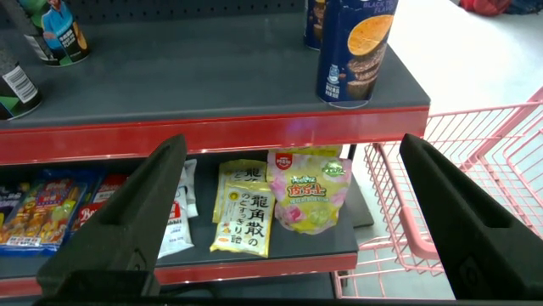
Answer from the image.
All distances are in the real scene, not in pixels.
Q: I'm wondering how far point (480, 150) is from point (61, 217). Spell it out.
A: one hundred three centimetres
Q: How do the yellow packet at (242, 208) and point (383, 27) compare, which is closer to the camera?
A: point (383, 27)
Q: Looking at this photo, what's the depth of point (86, 66)? Spell it out.
A: forty centimetres
Q: need distance the yellow packet at (242, 208) to point (249, 180)
Spell it out.
A: eight centimetres
Q: Is point (472, 33) located more distant from the camera compared to point (480, 150)?
A: yep
